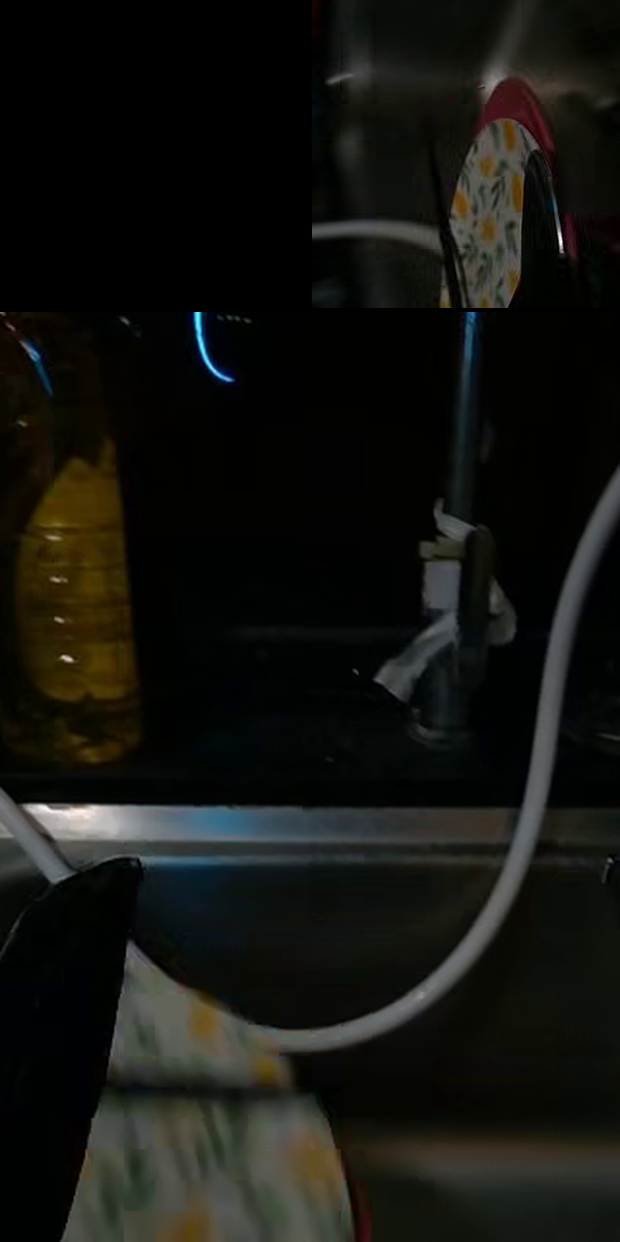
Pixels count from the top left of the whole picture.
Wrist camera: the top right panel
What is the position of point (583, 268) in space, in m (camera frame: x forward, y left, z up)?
(0.088, -0.023, -0.023)

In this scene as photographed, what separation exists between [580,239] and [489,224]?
0.099 meters

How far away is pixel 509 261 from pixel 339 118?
1.194 ft

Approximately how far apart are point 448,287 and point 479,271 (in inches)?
1.68

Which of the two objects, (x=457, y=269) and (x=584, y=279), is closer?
(x=584, y=279)

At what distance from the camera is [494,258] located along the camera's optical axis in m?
0.189

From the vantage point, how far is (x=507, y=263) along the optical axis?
175mm

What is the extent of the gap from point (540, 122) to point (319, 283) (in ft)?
1.105

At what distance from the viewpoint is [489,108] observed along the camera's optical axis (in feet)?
0.624

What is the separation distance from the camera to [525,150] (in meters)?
0.154

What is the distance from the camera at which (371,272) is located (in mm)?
414

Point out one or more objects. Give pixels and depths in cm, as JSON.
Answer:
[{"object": "plate", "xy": [493, 252], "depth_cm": 19.0}]

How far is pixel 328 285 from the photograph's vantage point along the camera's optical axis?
0.408m

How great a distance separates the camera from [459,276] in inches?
8.90

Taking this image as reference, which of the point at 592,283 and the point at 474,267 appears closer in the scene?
the point at 592,283

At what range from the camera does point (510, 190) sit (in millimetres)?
171

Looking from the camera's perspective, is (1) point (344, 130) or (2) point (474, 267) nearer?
(2) point (474, 267)

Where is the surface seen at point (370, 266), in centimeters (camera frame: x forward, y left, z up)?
(41.6, 8.5, -10.1)
